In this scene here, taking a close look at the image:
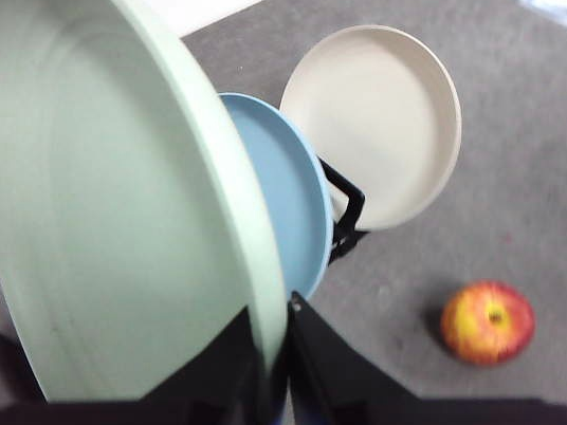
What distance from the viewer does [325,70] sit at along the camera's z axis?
506mm

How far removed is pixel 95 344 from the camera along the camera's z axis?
0.21m

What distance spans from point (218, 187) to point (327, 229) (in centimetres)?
26.3

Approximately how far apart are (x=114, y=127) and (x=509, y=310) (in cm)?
36.3

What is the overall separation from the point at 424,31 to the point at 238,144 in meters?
0.76

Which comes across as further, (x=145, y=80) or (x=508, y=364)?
(x=508, y=364)

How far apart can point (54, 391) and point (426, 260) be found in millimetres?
390

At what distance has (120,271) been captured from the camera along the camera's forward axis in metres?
0.19

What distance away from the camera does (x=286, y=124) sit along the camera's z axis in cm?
35.7

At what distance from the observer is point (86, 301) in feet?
0.69

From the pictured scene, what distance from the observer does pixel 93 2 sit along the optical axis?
14.5 cm

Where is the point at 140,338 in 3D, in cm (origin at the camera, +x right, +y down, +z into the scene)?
(-5.6, 5.0, 18.8)

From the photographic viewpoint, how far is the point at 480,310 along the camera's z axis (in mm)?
407

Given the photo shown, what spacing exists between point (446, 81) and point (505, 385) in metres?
0.28

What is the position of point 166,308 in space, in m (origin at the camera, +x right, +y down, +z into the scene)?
(-0.042, 0.034, 0.172)

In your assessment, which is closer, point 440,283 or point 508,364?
point 508,364

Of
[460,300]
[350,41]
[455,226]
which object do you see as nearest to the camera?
[460,300]

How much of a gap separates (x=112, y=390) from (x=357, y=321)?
298mm

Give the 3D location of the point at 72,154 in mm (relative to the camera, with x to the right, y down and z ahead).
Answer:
(-83, -23, 189)

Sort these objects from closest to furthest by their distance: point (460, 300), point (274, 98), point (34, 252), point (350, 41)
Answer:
1. point (34, 252)
2. point (460, 300)
3. point (350, 41)
4. point (274, 98)

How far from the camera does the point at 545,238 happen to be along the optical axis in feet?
1.76

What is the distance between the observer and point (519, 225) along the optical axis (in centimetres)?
54.5

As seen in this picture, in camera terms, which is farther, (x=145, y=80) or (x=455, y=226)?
(x=455, y=226)
